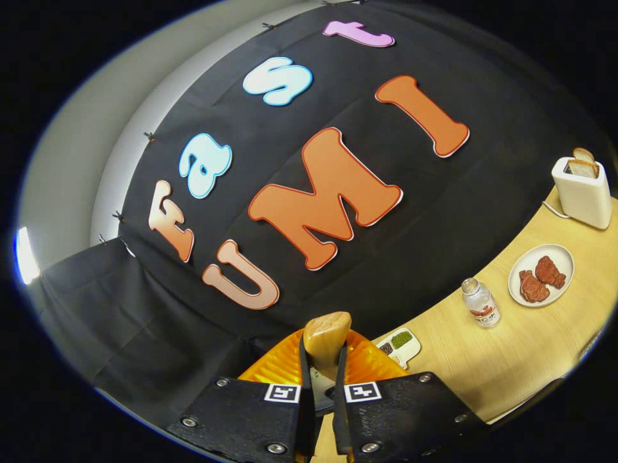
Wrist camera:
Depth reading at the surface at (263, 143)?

About 547 millimeters

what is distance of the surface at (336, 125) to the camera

About 487 millimeters

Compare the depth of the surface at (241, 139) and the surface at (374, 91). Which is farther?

The surface at (241, 139)

